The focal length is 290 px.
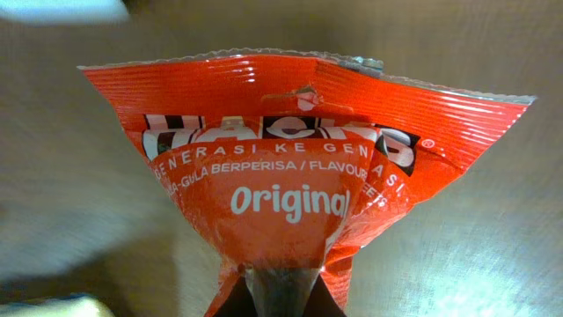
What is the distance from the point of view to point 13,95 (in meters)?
0.180

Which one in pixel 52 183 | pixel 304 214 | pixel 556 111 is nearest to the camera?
pixel 304 214

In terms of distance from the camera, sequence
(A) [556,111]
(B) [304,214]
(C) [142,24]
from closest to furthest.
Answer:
(B) [304,214]
(A) [556,111]
(C) [142,24]

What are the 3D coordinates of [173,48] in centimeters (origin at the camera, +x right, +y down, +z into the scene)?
(-5.9, -6.1, 16.0)

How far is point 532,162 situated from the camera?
137 millimetres

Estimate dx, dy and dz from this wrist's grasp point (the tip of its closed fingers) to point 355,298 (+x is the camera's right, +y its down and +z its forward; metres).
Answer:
(0.043, 0.043, 0.062)

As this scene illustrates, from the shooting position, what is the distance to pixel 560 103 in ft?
0.435

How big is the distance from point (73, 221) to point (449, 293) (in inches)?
8.93

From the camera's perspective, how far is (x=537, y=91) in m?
0.133

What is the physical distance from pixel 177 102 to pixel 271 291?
0.067 meters

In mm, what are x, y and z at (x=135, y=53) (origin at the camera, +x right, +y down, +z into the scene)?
(-83, -60, 164)

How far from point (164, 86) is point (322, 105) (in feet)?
0.171

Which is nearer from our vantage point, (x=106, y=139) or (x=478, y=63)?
(x=478, y=63)

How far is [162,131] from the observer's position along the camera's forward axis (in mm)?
102

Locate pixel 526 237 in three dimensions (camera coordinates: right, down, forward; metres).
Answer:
(0.123, 0.040, 0.140)

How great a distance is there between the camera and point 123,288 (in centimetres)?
18.1

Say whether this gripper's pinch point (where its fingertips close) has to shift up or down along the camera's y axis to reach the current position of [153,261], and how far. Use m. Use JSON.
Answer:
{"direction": "down", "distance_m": 0.029}

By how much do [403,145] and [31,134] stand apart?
21.8cm

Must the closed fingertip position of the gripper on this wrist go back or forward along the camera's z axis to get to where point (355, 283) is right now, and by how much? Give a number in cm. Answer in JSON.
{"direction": "forward", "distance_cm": 6.2}

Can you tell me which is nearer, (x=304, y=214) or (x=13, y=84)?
(x=304, y=214)

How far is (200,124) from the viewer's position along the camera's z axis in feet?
0.332

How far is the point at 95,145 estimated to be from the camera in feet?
0.571

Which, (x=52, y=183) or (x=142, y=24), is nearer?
(x=142, y=24)

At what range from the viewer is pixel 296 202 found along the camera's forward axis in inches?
2.99

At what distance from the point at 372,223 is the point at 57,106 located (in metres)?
0.195

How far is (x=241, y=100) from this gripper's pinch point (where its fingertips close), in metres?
0.055

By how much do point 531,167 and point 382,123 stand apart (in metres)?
0.097
